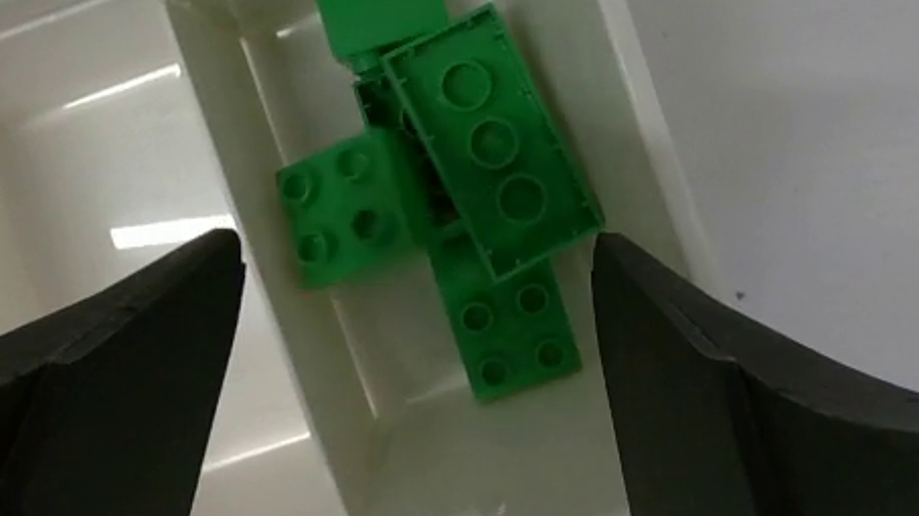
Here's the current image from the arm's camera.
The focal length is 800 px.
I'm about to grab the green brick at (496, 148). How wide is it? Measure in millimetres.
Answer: roughly 31 millimetres
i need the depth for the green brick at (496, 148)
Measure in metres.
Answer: roughly 0.202 metres
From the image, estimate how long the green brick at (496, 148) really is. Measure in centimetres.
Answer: roughly 6.3 centimetres
